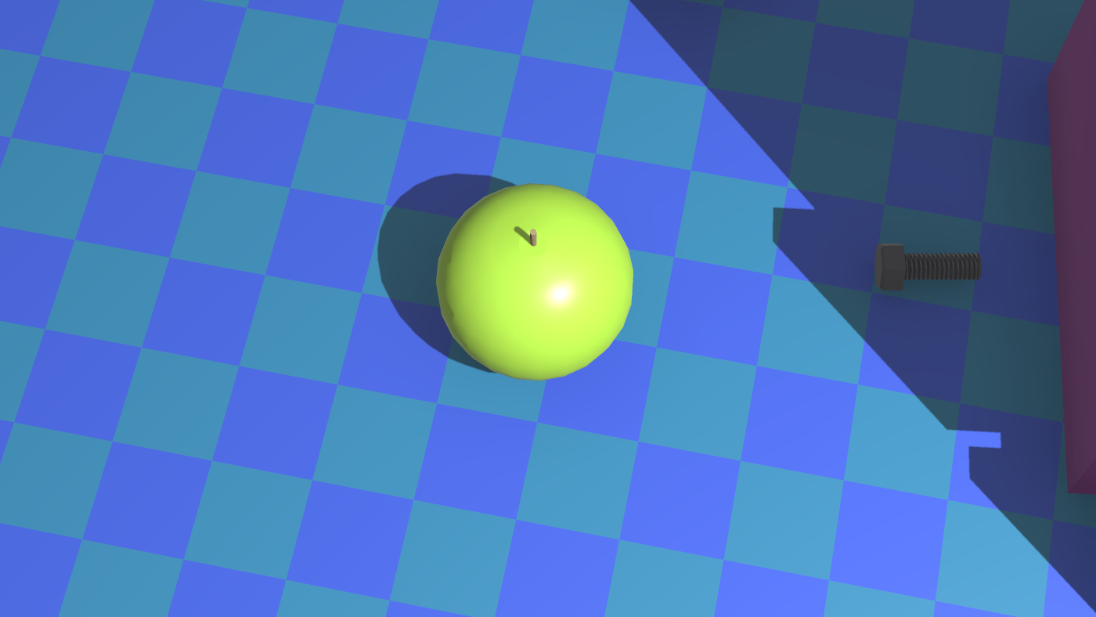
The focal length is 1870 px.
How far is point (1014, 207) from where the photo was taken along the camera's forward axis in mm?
805

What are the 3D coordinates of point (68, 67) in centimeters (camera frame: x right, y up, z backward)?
(-21.5, 10.8, -83.6)

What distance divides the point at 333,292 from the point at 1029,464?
297mm

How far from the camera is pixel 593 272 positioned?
722 millimetres

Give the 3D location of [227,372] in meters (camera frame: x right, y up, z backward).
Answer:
(-0.134, -0.027, -0.778)

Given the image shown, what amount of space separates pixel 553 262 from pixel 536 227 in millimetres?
16

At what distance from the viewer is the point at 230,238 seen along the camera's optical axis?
80.2 centimetres

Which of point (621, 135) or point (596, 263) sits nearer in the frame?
point (596, 263)

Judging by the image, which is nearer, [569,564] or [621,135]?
[569,564]

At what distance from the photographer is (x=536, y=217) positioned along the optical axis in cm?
72.5

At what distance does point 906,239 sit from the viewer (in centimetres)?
79.9

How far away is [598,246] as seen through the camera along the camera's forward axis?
2.382ft

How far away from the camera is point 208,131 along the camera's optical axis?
0.822 metres

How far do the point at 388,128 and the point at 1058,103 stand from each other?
291mm

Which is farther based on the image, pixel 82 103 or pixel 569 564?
pixel 82 103

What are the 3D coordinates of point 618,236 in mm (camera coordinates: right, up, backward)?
(28, 29, -742)

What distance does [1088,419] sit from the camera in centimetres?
72.8

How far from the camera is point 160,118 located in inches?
32.49

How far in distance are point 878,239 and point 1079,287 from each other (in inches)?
3.51

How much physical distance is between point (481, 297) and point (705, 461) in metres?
0.119

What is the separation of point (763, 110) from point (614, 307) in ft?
0.475
